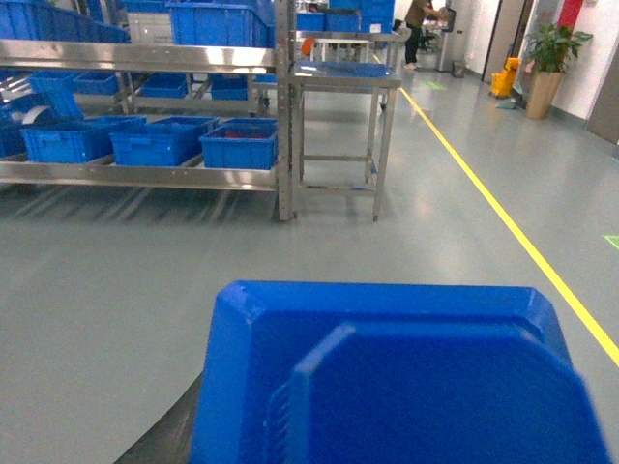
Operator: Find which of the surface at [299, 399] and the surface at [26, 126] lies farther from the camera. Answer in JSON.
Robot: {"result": "surface at [26, 126]"}
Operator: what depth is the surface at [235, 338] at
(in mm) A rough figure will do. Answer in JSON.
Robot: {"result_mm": 78}
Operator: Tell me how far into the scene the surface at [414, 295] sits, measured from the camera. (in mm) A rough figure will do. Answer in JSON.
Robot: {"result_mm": 80}
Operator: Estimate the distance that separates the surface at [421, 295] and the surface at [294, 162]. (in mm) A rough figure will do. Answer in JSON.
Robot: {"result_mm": 2082}
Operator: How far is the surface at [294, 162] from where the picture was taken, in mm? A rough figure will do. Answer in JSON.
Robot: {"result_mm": 2110}
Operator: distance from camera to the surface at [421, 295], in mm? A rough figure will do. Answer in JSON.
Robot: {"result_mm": 80}
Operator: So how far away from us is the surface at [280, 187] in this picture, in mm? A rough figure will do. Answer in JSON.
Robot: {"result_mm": 2095}
